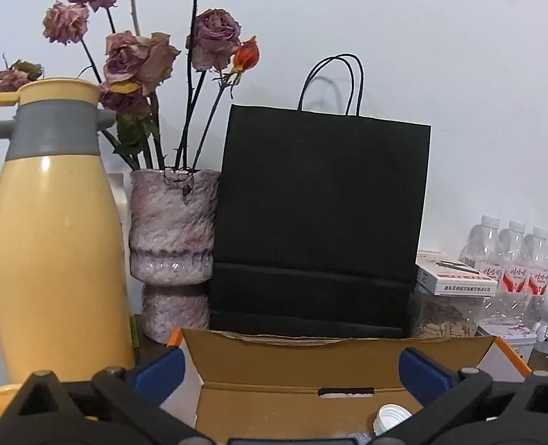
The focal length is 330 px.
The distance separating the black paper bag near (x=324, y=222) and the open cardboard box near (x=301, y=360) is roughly 172 mm.
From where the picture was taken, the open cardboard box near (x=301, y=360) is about 279 mm away.
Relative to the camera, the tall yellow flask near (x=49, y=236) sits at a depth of 199 mm.
